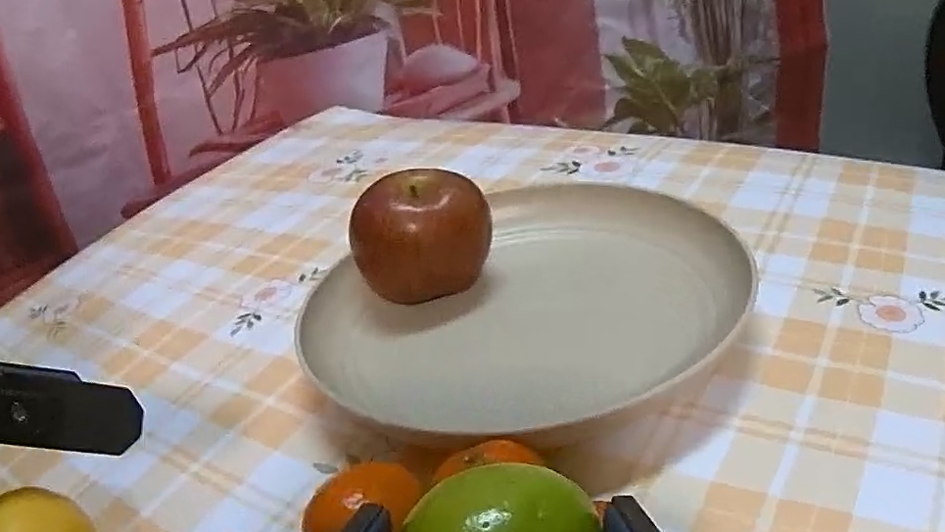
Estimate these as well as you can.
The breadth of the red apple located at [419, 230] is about 2.6 inches.
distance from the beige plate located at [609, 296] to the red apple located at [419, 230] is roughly 3.5 inches
